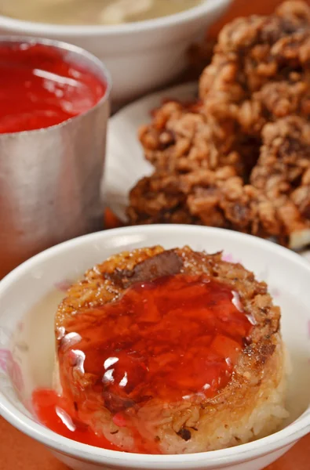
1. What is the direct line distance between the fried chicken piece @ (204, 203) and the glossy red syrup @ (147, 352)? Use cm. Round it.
13 centimetres
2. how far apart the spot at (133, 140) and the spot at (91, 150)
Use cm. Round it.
9 centimetres
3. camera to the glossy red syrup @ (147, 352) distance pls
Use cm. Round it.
32 centimetres
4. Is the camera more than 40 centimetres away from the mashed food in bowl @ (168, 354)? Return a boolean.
false
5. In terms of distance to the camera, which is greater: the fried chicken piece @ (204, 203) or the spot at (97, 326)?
the fried chicken piece @ (204, 203)
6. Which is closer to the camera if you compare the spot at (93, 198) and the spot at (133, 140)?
the spot at (93, 198)
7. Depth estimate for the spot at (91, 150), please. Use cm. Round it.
43 centimetres
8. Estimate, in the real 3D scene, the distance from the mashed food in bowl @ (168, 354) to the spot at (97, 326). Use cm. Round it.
3 centimetres
